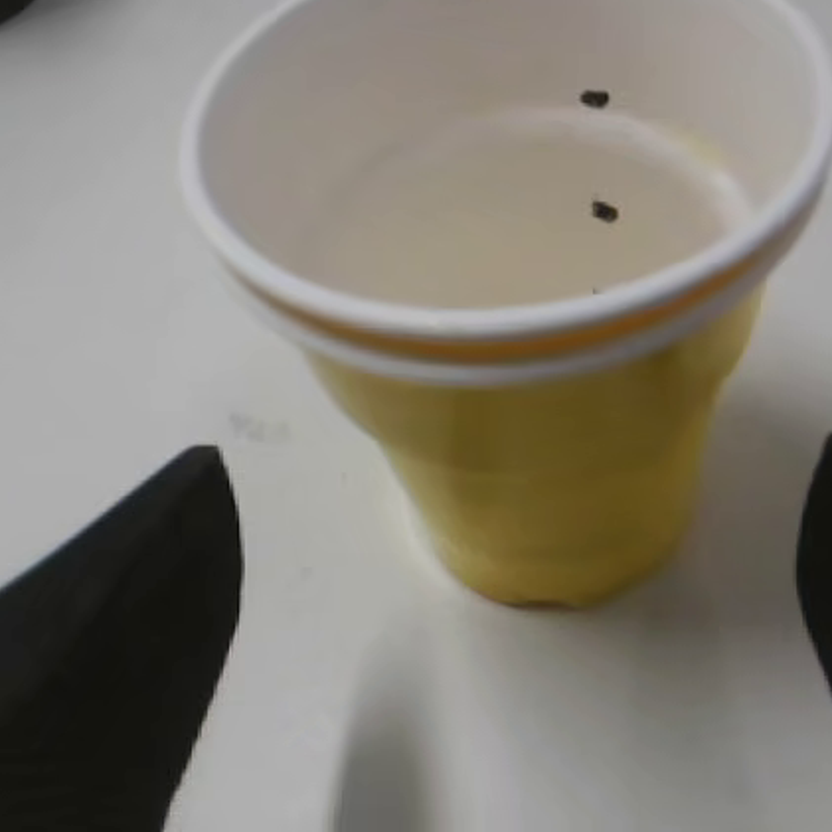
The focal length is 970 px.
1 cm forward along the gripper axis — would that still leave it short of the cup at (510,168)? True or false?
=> True
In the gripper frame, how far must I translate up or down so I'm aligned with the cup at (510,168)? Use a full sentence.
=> Seen from the wrist camera, the cup at (510,168) sits off the gripper axis vertically, at 3.6 cm up.
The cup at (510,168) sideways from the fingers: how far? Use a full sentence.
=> I need to move sideways to line up with the cup at (510,168), and the move is 0.1 cm left.
